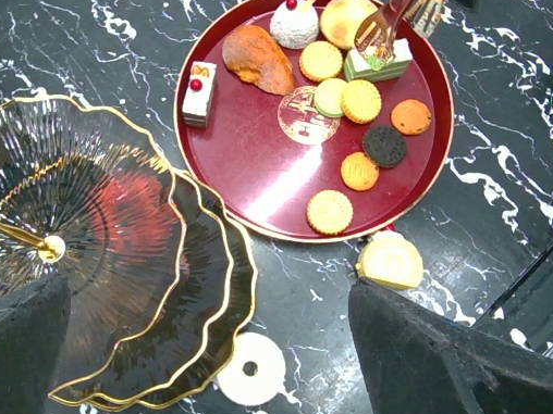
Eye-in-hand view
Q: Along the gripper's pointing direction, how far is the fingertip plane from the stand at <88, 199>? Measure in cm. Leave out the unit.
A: 10.4
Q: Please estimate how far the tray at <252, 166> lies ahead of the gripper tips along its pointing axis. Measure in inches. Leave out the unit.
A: 12.0
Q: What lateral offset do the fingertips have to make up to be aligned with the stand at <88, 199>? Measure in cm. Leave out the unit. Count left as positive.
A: +7.0
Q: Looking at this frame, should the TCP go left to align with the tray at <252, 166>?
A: nope
